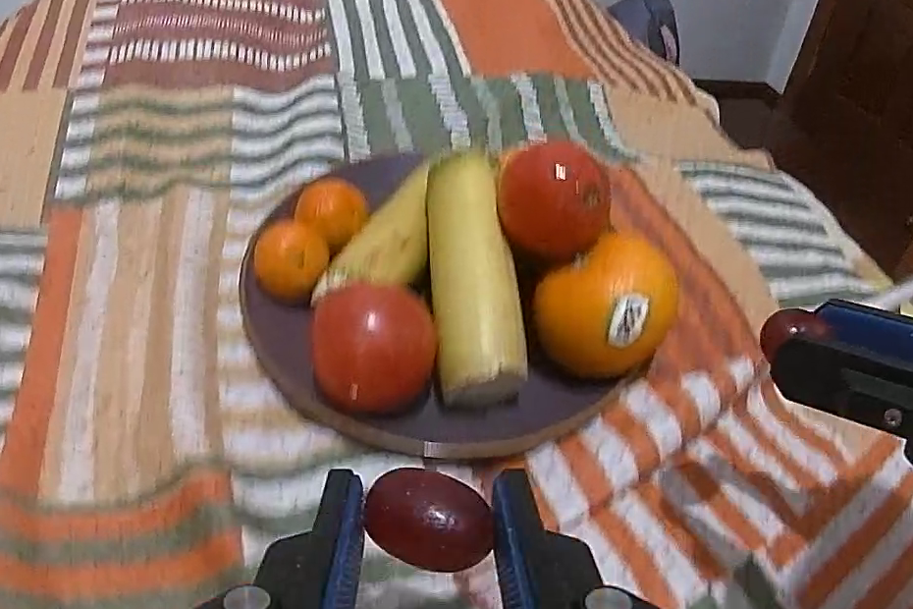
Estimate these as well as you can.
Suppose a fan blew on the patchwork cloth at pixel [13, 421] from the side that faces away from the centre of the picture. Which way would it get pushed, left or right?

right

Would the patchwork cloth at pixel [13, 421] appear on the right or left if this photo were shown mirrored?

right

